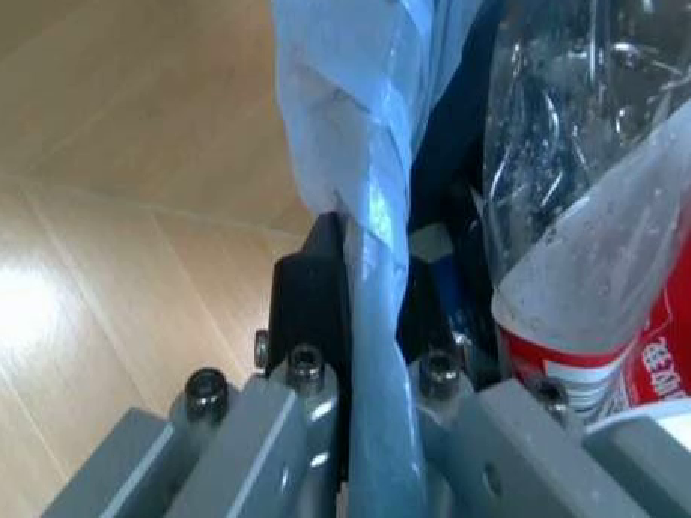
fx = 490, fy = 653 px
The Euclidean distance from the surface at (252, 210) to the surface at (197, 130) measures 14 cm.
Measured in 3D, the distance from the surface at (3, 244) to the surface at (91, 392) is 22 cm.
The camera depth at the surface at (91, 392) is 74 cm.
